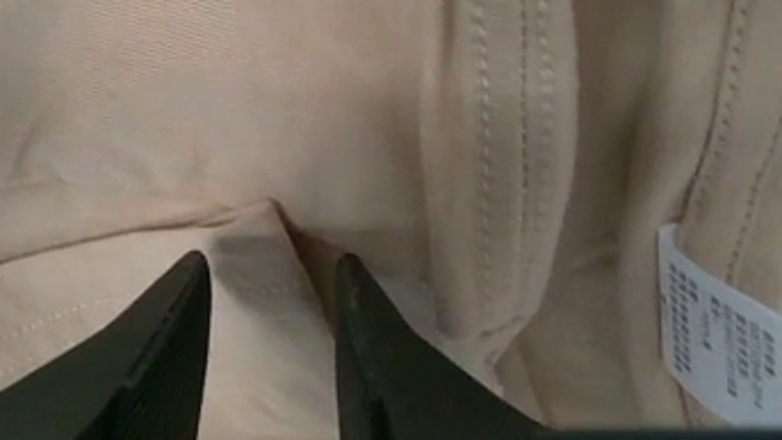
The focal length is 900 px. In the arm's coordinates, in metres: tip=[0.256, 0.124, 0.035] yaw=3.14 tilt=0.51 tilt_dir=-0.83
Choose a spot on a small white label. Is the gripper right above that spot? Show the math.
Small white label: pixel (742, 356)
Going straight down, the gripper lands at: (288, 244)
Gap right in the picture ~ 0.074 m
Gap up in the picture ~ -0.001 m
Picture right, in the arm's axes = (cos(yaw), sin(yaw)) = (cos(3.14), sin(3.14)) = (-1.000, 0.002)
Picture up, in the arm's axes = (-sin(yaw), cos(yaw)) = (-0.002, -1.000)
Move = gap right * picture right + gap up * picture up = 0.074 * (-1.000, 0.002) + (-0.001) * (-0.002, -1.000) = (-0.074, 0.001) m
Goal = tip + move = (0.256, 0.124) + (-0.074, 0.001) = (0.182, 0.125) m
Distance to move = sqrt((-0.074)**2 + 0.001**2) = 0.074 m
Lined up (within 0.02 m)? 0.074 >= 0.02, so no
